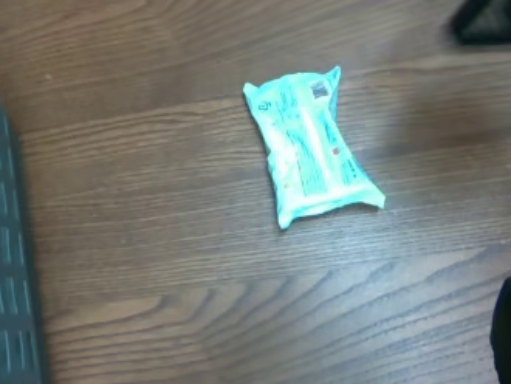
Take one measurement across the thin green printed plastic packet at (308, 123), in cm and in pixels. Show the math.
Real size ~ 11.8 cm
Opposite edges: (295, 74), (331, 209)
Size in pixels = sqrt((331 - 295)**2 + (209 - 74)**2) = 140 px
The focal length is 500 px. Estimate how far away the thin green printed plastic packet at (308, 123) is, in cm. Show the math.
Distance from the camera = focal length * real size / size in pixels = 500 * 11.8 / 140 = 42.1 cm
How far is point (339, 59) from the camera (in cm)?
44.8
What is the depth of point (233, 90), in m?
0.45
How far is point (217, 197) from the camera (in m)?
0.42
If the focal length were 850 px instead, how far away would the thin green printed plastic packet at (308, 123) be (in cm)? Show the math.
Distance from the camera = focal length * real size / size in pixels = 850 * 11.8 / 140 = 71.6 cm
